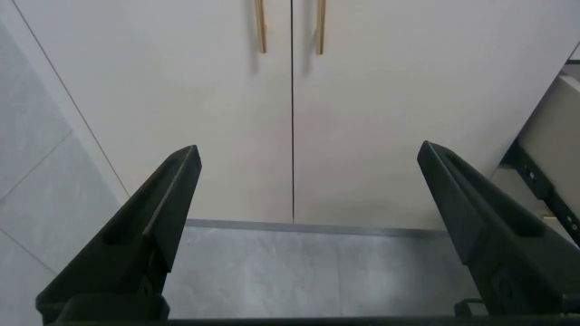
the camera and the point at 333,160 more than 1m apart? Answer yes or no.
No

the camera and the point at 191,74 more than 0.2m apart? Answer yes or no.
Yes

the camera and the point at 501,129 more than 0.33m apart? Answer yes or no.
Yes

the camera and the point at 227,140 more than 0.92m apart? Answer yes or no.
No

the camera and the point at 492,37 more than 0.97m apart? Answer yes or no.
No

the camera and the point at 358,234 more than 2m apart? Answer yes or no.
No

